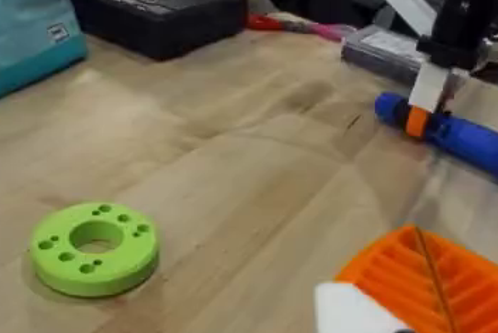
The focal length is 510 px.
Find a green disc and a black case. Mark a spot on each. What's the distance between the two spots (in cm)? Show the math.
Green disc: pixel (84, 271), depth ≈ 35.6 cm
Black case: pixel (164, 13), depth ≈ 67.3 cm
Offset across the image ≈ 30.9 cm
Depth offset = 67.3 - 35.6 = 31.7 cm
Straight-line distance = √(offset across the image² + depth offset²) = √(30.9² + 31.7²) = 44.3 cm
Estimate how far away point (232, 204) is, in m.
0.475
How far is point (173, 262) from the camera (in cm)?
40.1
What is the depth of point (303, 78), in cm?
74.7
